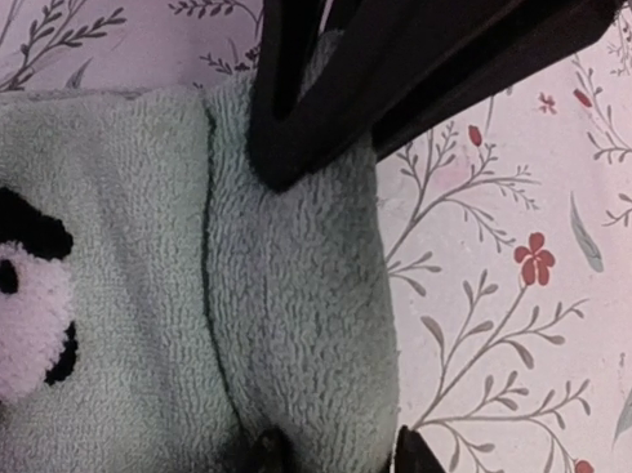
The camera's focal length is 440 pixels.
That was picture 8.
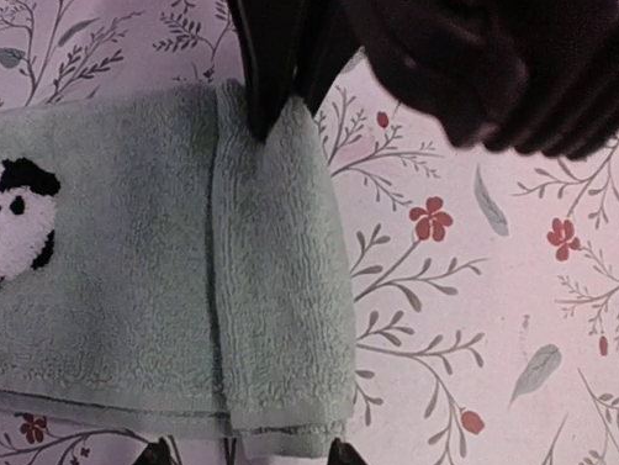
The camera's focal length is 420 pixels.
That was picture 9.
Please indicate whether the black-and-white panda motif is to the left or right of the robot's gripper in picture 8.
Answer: left
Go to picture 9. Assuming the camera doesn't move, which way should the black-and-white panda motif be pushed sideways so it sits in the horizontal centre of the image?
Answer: right
